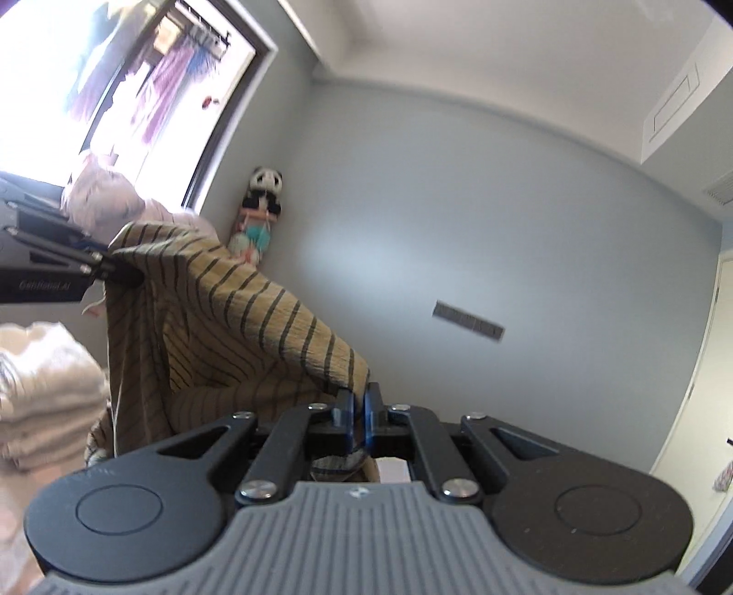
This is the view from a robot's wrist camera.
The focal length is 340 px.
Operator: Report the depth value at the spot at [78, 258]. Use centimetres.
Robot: 19.6
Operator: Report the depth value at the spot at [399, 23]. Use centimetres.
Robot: 159.4
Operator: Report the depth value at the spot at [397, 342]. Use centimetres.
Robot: 184.8
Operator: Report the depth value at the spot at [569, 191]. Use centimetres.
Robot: 161.0
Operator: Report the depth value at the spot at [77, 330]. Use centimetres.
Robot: 127.4
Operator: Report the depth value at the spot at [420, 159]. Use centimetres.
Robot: 188.4
